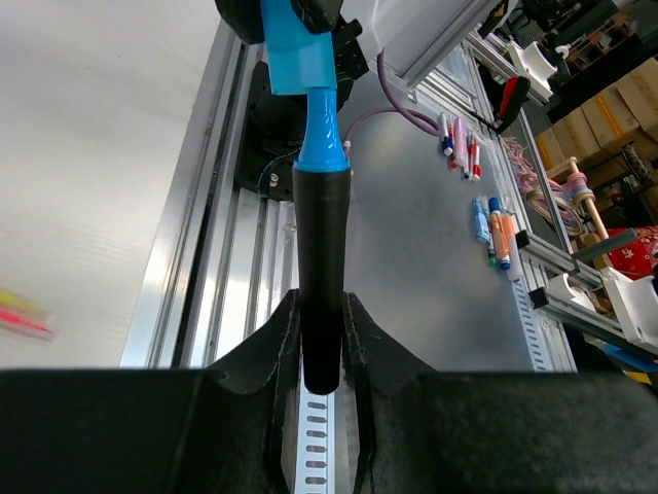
Query: Could you estimate how far the spot at (x=595, y=91) is from the camera in mm? No need to be exact. Return JSON.
Result: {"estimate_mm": 3700}
Query: The spot at (x=256, y=96) is how far from the camera in mm? No need to be exact. Return JSON.
Result: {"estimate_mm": 459}
Query: depth of the spot at (x=596, y=107)
[mm] No need to be exact. Return JSON.
Result: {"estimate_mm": 3181}
